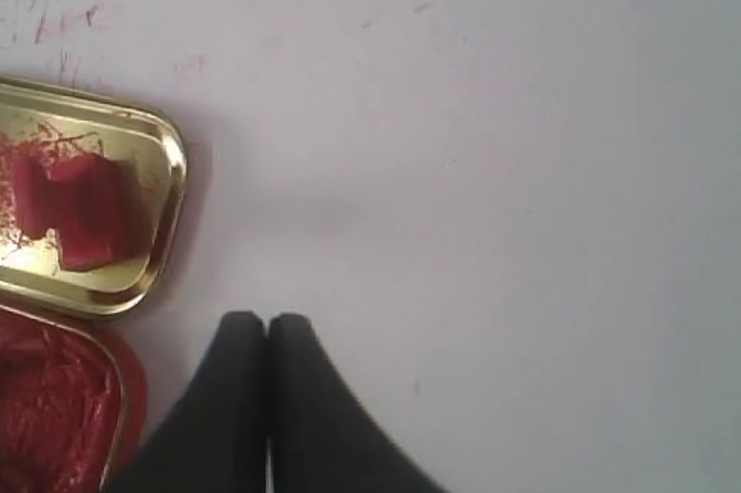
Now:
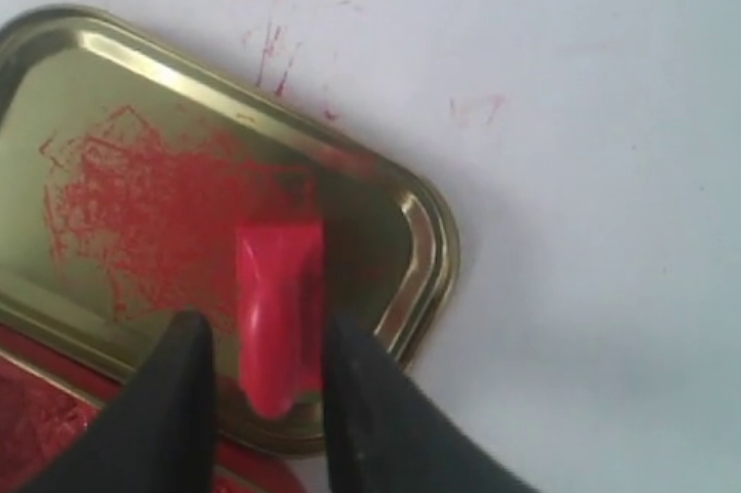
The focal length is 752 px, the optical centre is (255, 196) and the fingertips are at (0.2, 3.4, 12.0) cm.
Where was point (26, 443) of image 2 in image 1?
out of view
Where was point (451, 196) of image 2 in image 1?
[184, 123]
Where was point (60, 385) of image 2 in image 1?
out of view
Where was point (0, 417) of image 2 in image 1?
out of view
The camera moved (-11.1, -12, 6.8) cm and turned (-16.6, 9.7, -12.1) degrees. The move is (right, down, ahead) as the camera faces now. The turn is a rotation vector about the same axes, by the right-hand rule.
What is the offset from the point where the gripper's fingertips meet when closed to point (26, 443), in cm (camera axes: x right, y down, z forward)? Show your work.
Same point in image 1: out of view, so can't triangulate
Estimated depth: about 20.4 cm
Right of the camera = (x - centre x) * depth / focal length = (26 - 255) * 20.4 / 752 = -6.2 cm
Down from the camera = (y - centre y) * depth / focal length = (443 - 196) * 20.4 / 752 = 6.7 cm
From the fingertips = (right, down, depth) - fingertips = (-6.2, 6.7, 20.4) - (0.2, 3.4, 12.0) = (-6.4, 3.3, 8.4) cm
Would the fingertips close on that exact spot? no
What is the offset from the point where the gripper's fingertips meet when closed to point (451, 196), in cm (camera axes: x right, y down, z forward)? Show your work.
Same point in image 1: (184, 123)
Lens distortion: small
Without the rotation = (184, 123) rotated by (16.6, -9.7, 12.1) degrees = (85, -145)
Shift in x = 85 - 451 = -366 px
Pixels from centre = 85 - 255 = -170 px
Depth = (focal length * move right - pixels from centre * move ahead) / shift = (752 * (-11.1) - (-170) * 6.8) / (-366) = (-8347.2 - (-1156)) / (-366) = -7191.2 / (-366) = 19.6 cm
Right of the camera = (x - centre x) * depth / focal length = (451 - 255) * 19.6 / 752 = 5.1 cm
Down from the camera = (y - centre y) * depth / focal length = (196 - 196) * 19.6 / 752 = 0.0 cm
From the fingertips = (right, down, depth) - fingertips = (5.1, 0.0, 19.6) - (0.2, 3.4, 12.0) = (4.9, -3.4, 7.6) cm
Would the fingertips close on that exact spot? no
